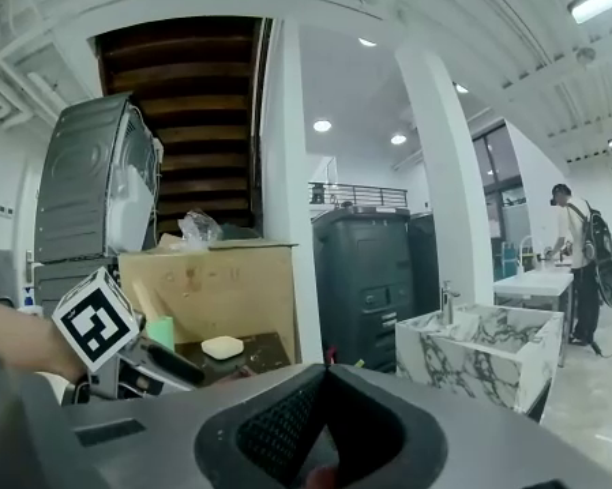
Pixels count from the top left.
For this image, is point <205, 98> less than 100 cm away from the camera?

Nope

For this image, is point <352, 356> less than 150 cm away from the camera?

Yep

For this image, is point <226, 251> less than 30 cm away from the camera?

Nope

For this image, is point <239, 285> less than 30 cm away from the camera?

Nope

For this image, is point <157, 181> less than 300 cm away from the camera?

Yep

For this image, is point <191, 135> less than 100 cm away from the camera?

Nope

